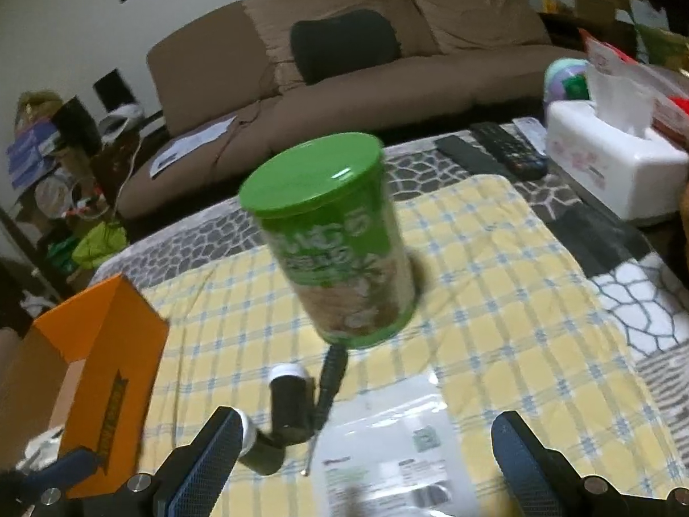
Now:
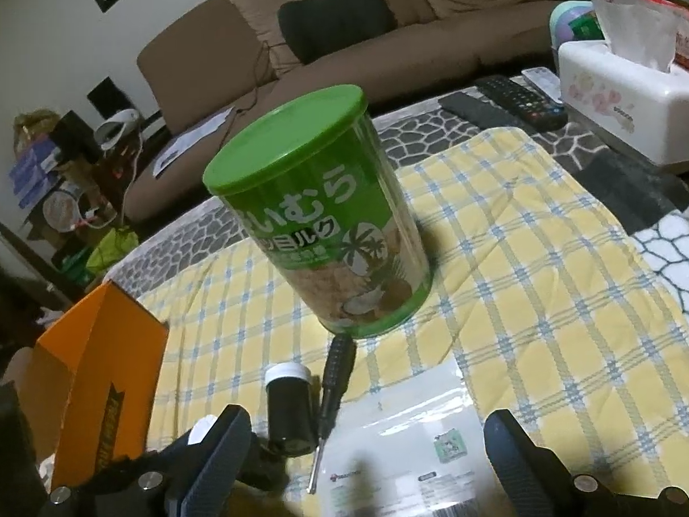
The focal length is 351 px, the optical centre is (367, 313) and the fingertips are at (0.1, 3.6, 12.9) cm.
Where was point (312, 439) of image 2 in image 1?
[309, 430]
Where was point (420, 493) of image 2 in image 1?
[401, 475]
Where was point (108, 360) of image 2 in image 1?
[116, 349]
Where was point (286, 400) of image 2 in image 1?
[289, 395]
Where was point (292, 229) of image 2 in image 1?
[314, 253]
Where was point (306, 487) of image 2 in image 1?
[301, 470]
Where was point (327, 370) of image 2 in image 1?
[323, 373]
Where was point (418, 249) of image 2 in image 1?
[408, 278]
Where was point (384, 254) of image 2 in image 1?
[382, 280]
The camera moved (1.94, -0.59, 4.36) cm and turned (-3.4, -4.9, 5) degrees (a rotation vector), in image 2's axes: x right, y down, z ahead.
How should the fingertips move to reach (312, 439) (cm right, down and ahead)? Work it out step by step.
Same point in image 1: (309, 430)
Lens distortion: small
With the camera's turn undone = (309, 430) rotated by (3.4, 4.9, -5) degrees = (349, 410)
Disparity in x = 349 - 312 = 37 px
Pixels from centre = 349 - 367 = -18 px
Depth = (focal length · move right - pixels from centre · move ahead) / disparity = (351 · 1.94 - (-18) · 4.36) / 37 = (680.94 - (-78.48)) / 37 = 759.42 / 37 = 20.5 cm
Right of the camera ≈ -3.4 cm
Down from the camera ≈ 7.8 cm
Offset = (right, down, depth) - fingertips = (-3.4, 7.8, 20.5) - (0.1, 3.6, 12.9) = (-3.5, 4.2, 7.6) cm
Between the fingers? no
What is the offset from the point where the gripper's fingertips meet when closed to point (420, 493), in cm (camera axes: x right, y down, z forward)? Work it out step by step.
Same point in image 1: (401, 475)
Lens distortion: too large to triangulate
Depth ≈ 16.1 cm
Right of the camera ≈ 2.7 cm
Down from the camera ≈ 9.2 cm
Offset = (right, down, depth) - fingertips = (2.7, 9.2, 16.1) - (0.1, 3.6, 12.9) = (2.6, 5.6, 3.2) cm
Between the fingers? no
